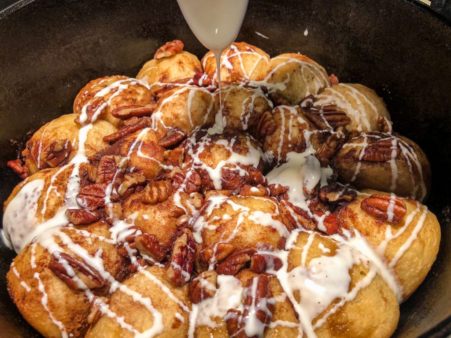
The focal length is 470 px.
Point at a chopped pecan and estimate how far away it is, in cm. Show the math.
Position in the image: (77, 269)
Edges: (51, 260), (103, 285)
Size in the image = √((103 − 51)² + (285 − 260)²) = 58 px
True size ≈ 3.1 cm
Distance from the camera = focal length × true size ÷ size in the image = 470 × 3.1 ÷ 58 = 25.1 cm
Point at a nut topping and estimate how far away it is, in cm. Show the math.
Position in the image: (384, 207)
Edges: (360, 202), (406, 211)
Size in the image = √((406 − 360)² + (211 − 202)²) = 47 px
True size ≈ 2.6 cm
Distance from the camera = focal length × true size ÷ size in the image = 470 × 2.6 ÷ 47 = 26.0 cm
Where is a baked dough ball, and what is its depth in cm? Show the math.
Position in the image: (399, 237)
Edges: (354, 200), (430, 266)
Size in the image = √((430 − 354)² + (266 − 200)²) = 101 px
True size ≈ 5.7 cm
Distance from the camera = focal length × true size ÷ size in the image = 470 × 5.7 ÷ 101 = 26.5 cm
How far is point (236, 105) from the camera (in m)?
0.313
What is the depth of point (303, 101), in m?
0.331
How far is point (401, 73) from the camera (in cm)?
32.3
